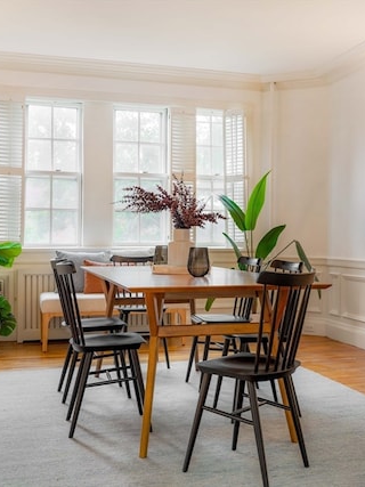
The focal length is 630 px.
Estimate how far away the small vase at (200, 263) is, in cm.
371.9
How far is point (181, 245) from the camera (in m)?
4.129
